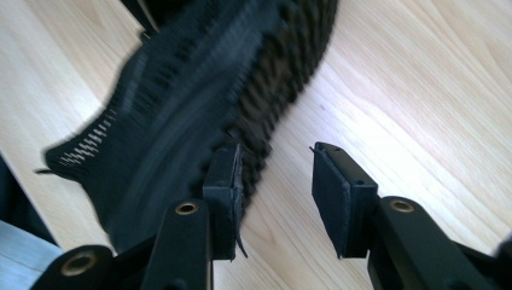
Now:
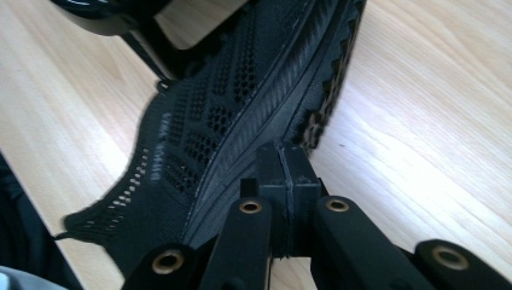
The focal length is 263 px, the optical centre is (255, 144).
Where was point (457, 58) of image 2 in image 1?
[438, 32]
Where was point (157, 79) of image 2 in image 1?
[141, 28]
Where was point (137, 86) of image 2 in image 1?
[117, 33]
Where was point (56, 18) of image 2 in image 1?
out of view
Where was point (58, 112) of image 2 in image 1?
[29, 54]
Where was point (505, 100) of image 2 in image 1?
[478, 76]
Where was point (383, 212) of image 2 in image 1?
hidden
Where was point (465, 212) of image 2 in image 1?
[431, 176]
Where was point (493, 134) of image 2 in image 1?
[464, 106]
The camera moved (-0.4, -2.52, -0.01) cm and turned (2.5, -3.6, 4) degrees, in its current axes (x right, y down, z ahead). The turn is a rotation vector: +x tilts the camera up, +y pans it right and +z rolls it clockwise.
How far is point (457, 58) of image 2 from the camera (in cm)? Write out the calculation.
Same point in image 1: (438, 32)
Lens distortion: small
With the camera's turn undone = (438, 32) rotated by (-2.5, 3.6, -4) degrees = (452, 27)
Disparity in y = 27 - 58 = -31 px
Pixels from centre = 27 - 144 = -117 px
Depth = (focal length * move down - pixels from centre * move ahead) / disparity = (263 * (-2.52) - (-117) * (-0.01)) / (-31) = (-662.76 - 1.17) / (-31) = -663.93 / (-31) = 21.4 cm
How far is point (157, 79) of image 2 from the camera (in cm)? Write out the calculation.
Same point in image 1: (141, 28)
Lens distortion: small
With the camera's turn undone = (141, 28) rotated by (-2.5, 3.6, -4) degrees = (155, 51)
Disparity in y = 51 - 79 = -28 px
Pixels from centre = 51 - 144 = -93 px
Depth = (focal length * move down - pixels from centre * move ahead) / disparity = (263 * (-2.52) - (-93) * (-0.01)) / (-28) = (-662.76 - 0.93) / (-28) = -663.69 / (-28) = 23.7 cm
